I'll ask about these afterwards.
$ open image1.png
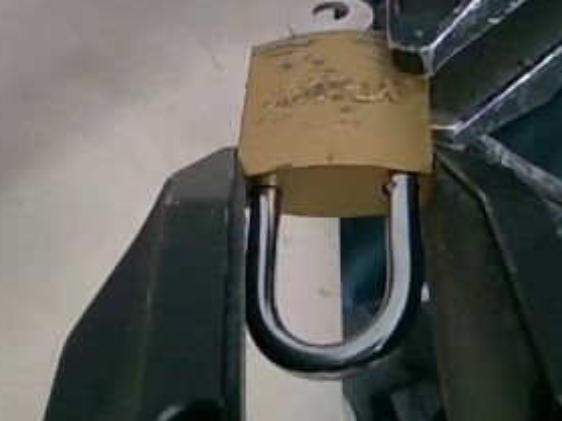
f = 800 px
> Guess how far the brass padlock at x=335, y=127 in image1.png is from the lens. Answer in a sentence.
Its depth is about 92 millimeters.
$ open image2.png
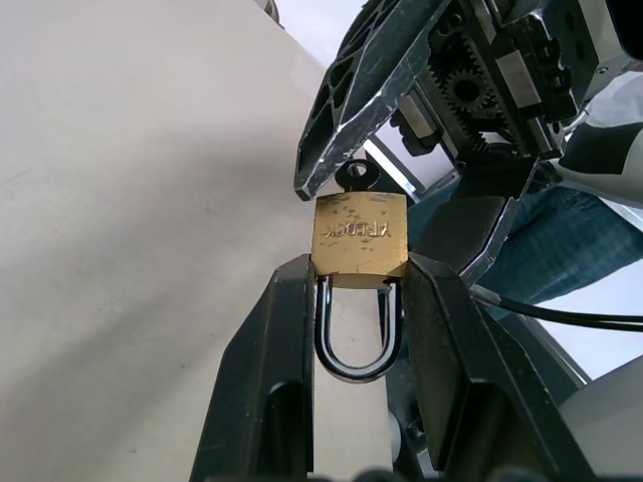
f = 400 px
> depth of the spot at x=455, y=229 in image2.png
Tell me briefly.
Somewhere near 134 millimeters.
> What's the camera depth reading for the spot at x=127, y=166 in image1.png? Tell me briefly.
207 millimeters from the camera.
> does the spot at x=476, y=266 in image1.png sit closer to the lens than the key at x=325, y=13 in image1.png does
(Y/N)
Y
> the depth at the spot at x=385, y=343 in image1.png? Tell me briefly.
87 millimeters, roughly.
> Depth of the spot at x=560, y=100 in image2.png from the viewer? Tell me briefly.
Looks like 123 millimeters.
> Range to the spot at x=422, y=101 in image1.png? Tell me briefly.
Maybe 95 millimeters.
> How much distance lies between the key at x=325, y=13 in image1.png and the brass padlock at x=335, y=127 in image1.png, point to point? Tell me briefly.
Approximately 21 millimeters.
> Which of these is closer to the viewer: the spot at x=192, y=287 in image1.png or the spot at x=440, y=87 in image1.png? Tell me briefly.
Closer: the spot at x=192, y=287 in image1.png
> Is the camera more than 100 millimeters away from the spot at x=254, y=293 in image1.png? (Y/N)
N
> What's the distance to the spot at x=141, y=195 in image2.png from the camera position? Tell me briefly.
Somewhere near 194 millimeters.
